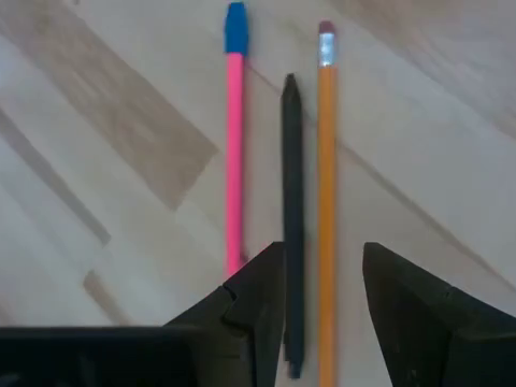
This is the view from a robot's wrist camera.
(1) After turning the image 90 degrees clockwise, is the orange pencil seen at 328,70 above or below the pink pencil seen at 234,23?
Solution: below
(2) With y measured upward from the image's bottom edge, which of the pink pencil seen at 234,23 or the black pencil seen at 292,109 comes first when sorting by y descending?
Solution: the pink pencil
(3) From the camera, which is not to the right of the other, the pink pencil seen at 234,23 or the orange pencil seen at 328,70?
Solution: the pink pencil
